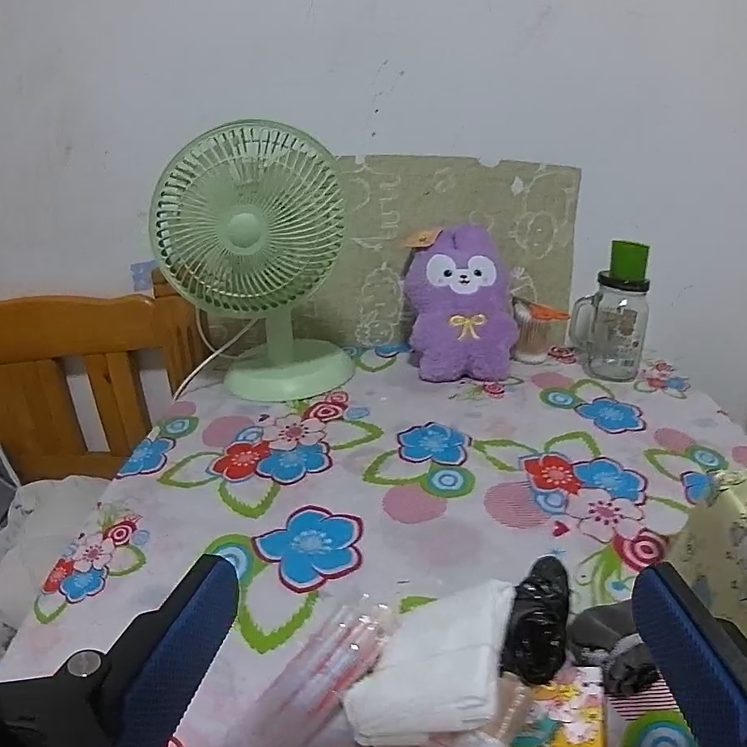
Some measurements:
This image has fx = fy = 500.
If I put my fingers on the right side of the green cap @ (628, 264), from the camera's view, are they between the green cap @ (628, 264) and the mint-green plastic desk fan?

no

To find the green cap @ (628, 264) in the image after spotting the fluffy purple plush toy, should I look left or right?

right

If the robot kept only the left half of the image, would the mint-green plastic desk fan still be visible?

yes

